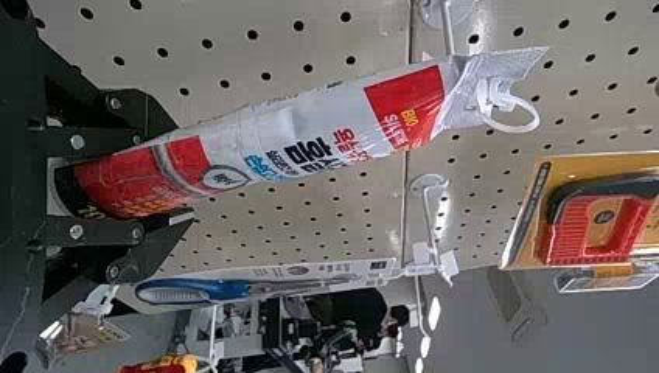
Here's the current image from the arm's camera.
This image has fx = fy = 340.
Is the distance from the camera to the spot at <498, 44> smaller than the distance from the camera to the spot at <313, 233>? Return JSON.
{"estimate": true}
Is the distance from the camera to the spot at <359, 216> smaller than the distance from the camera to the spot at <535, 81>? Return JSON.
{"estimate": false}
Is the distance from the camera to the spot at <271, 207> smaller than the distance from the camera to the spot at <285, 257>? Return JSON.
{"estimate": true}
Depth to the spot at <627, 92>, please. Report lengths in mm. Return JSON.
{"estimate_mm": 260}
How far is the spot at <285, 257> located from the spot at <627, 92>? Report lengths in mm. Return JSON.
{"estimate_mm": 366}
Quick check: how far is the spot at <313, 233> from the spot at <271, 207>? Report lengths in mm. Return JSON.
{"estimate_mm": 67}
